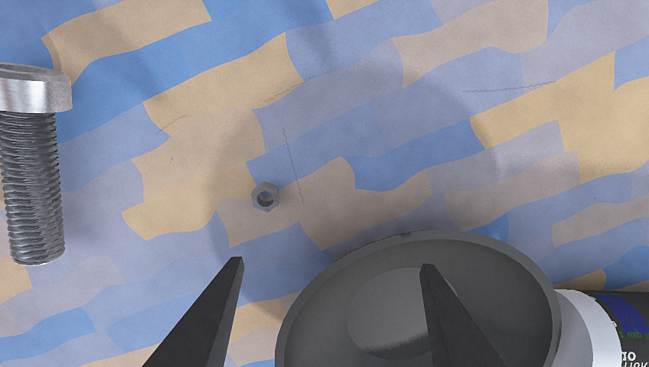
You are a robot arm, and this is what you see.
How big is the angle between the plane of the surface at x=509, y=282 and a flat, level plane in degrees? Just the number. 42
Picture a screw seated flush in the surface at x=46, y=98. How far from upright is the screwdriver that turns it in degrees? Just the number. 61
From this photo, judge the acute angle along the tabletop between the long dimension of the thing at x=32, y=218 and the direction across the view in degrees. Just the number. 79
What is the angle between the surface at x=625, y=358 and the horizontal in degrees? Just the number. 24
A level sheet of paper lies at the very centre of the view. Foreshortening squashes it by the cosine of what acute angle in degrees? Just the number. 20
